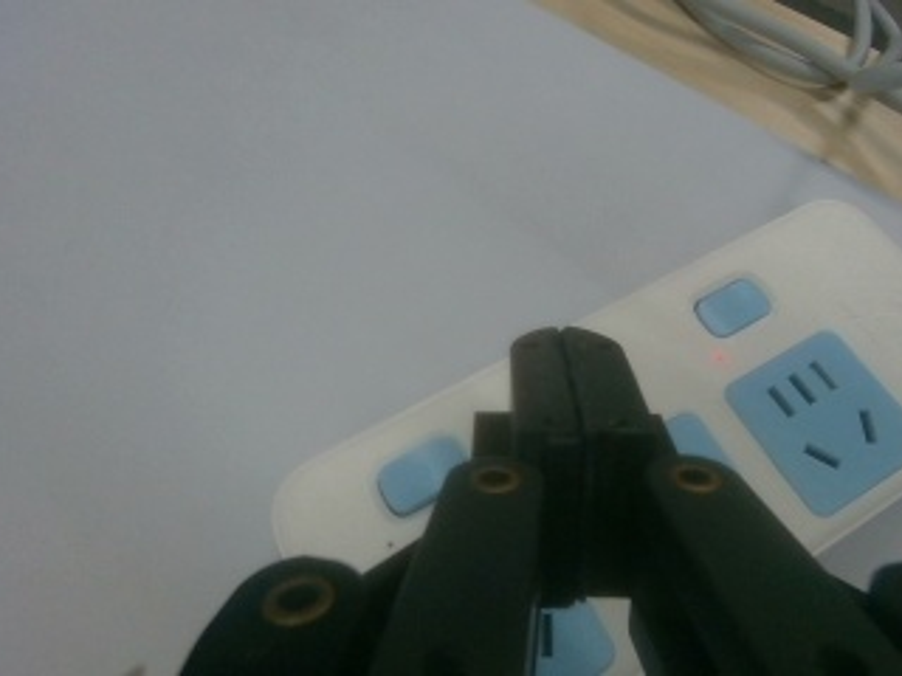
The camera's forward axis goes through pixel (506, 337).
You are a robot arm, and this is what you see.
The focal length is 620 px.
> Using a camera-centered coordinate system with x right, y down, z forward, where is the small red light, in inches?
(2.0, 0.2, 5.7)
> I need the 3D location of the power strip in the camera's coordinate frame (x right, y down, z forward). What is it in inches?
(3.7, -0.3, 6.0)
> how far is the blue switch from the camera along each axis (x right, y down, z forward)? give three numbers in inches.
(2.2, -0.3, 5.9)
